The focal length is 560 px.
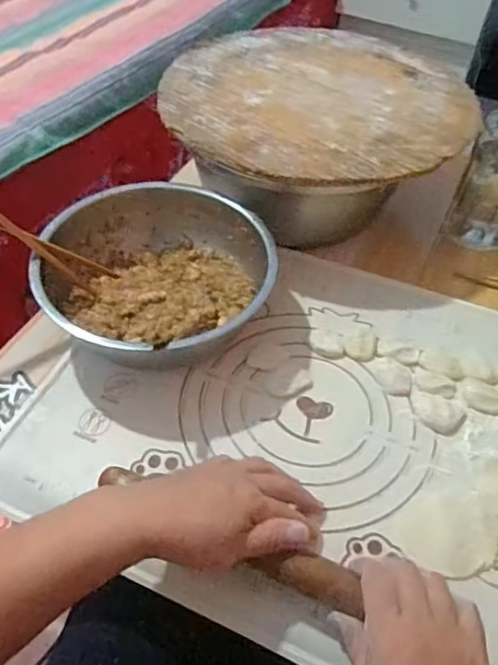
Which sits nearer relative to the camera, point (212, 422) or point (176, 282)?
point (212, 422)

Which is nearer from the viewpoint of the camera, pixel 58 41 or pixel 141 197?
pixel 141 197

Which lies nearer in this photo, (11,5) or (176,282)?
(176,282)

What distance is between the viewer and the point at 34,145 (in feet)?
3.01

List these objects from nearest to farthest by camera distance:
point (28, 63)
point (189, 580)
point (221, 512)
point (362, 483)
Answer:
point (221, 512) < point (189, 580) < point (362, 483) < point (28, 63)

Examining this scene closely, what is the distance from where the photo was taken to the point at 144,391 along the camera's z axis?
581 millimetres

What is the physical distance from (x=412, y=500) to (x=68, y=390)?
0.32 meters

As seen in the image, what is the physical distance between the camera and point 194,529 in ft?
1.17

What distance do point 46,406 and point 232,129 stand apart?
0.34 m

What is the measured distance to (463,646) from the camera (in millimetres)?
339

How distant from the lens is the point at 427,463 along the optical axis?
495 mm

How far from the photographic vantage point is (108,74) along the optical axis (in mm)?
1059

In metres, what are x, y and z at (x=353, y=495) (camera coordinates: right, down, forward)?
(0.086, 0.136, 0.476)

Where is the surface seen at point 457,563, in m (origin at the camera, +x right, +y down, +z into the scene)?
(0.160, 0.178, 0.442)

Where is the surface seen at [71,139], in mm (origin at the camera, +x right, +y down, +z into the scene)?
(-309, -334, 964)

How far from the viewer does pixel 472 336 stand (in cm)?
59.9

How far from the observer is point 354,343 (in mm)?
573

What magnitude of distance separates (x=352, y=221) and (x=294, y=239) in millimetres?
69

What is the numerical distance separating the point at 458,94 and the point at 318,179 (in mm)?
253

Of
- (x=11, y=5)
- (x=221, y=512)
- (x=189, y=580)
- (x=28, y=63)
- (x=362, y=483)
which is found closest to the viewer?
(x=221, y=512)

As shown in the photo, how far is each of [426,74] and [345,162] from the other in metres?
0.24

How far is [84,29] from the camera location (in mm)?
1109

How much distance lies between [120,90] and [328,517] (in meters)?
0.91
